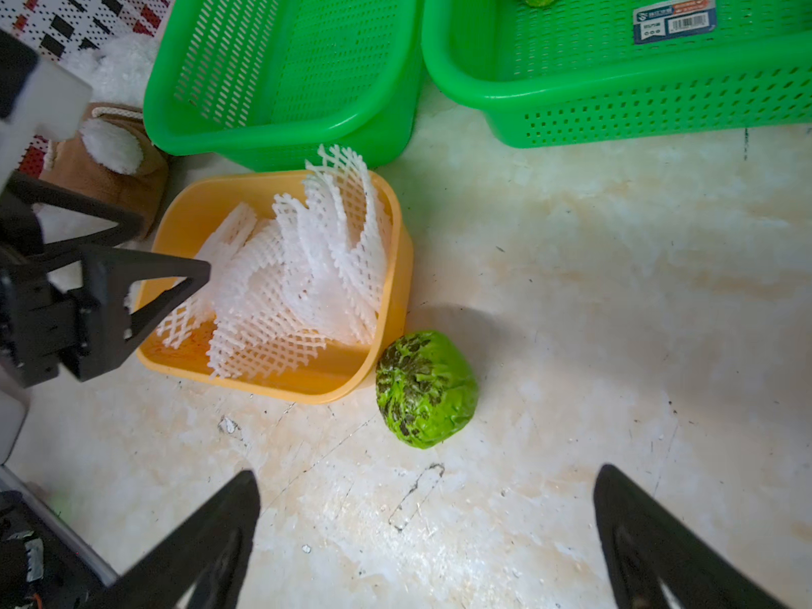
fingertips to the shallow green basket at (560, 79): 20.6 cm
the yellow tray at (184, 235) forward offset from the gripper tips along the gripper's pointing direction: 25.9 cm
TCP to the small printed label at (698, 22) along tool axis: 26.6 cm
the yellow tray left-right relation to gripper: left
the small printed label at (698, 22) left or right of hand: right
